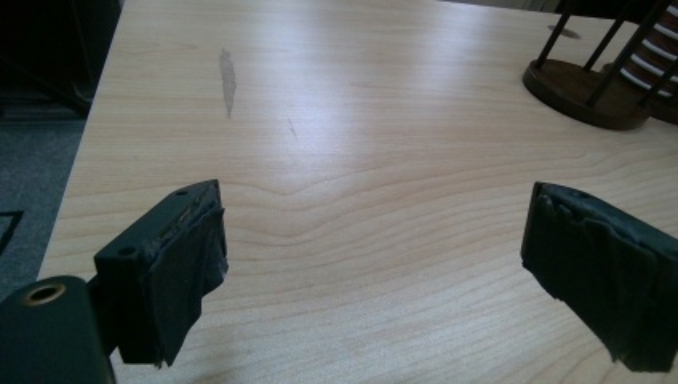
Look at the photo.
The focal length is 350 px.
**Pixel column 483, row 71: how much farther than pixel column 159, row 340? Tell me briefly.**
Approximately 26.4 cm.

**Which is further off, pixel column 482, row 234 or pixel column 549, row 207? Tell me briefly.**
Looks like pixel column 482, row 234.

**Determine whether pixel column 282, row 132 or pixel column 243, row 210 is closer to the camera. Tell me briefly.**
It looks like pixel column 243, row 210 is nearer.

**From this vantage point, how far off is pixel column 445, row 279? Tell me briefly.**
Close to 14.9 cm.

